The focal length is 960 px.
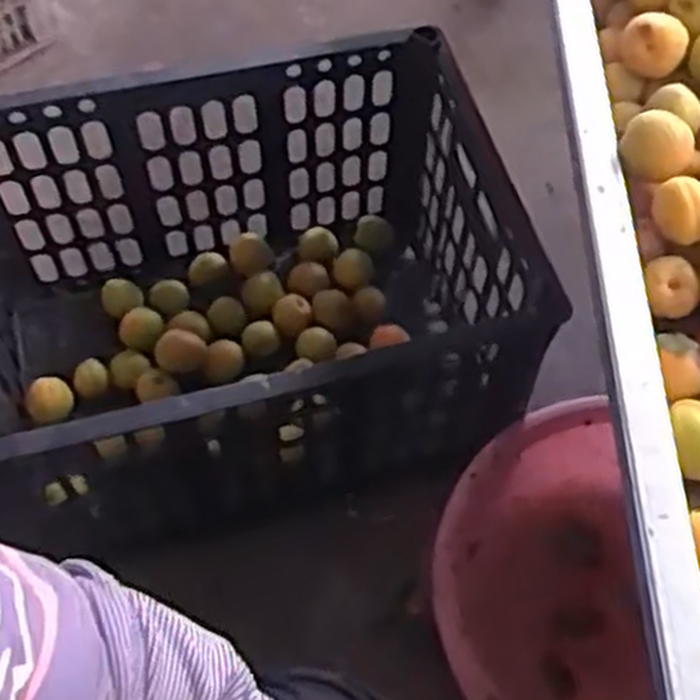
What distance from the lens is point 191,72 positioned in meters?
0.853

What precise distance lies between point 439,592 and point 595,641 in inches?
6.78

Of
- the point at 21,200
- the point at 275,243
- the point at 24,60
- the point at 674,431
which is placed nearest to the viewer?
the point at 674,431

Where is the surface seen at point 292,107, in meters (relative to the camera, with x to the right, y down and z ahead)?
(-0.055, -0.231, 0.909)

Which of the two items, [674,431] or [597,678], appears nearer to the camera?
[674,431]

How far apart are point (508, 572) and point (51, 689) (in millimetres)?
636

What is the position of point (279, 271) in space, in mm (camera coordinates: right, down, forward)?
(-77, -87, 1066)

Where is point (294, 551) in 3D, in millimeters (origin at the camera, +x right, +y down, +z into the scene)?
(-50, 186, 915)

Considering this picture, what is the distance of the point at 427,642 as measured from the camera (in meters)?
0.854

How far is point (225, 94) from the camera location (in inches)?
34.46

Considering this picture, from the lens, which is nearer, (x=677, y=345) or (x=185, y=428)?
(x=677, y=345)

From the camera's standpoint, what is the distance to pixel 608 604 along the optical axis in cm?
89.6

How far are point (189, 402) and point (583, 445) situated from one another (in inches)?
16.87

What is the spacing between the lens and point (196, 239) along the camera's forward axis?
1037 mm

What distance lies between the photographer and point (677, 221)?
57.4 centimetres

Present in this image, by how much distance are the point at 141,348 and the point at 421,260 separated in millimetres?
311

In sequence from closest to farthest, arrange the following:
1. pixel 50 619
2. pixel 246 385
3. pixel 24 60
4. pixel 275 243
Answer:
pixel 50 619, pixel 246 385, pixel 275 243, pixel 24 60

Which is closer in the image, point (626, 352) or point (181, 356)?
point (626, 352)

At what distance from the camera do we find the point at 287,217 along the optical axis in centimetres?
105.2

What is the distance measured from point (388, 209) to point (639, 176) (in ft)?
1.583

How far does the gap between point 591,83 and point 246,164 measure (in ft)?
1.380

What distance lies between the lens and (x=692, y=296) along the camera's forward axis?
0.553 m

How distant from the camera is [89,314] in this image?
40.96 inches
